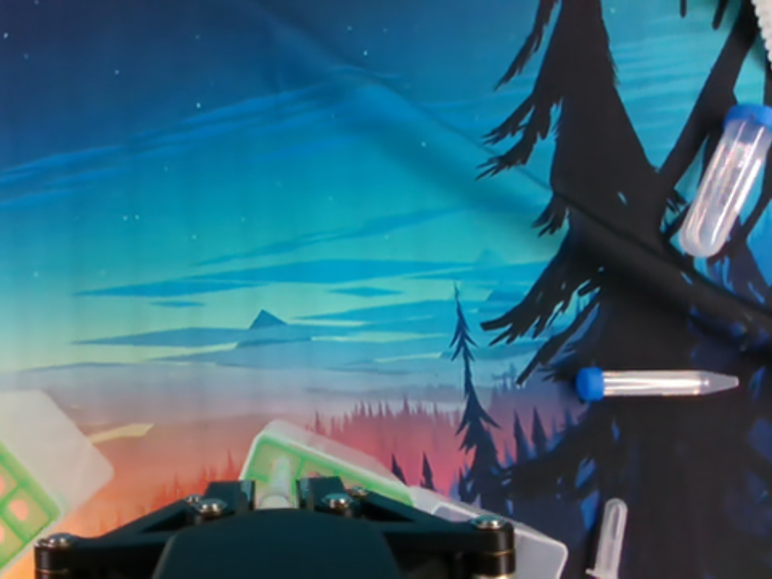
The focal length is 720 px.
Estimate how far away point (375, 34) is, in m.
0.517
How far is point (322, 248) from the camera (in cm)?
50.7
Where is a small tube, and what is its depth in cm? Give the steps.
Position in the image: (755, 123)
Edges: (690, 252), (763, 106)
Apparent size = sqrt((763 - 690)**2 + (252 - 106)**2) = 163 px
Physical size ~ 10.6 cm
Distance from the camera = focal length * physical size / apparent size = 720 * 10.6 / 163 = 46.8 cm
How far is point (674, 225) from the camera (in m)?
0.503
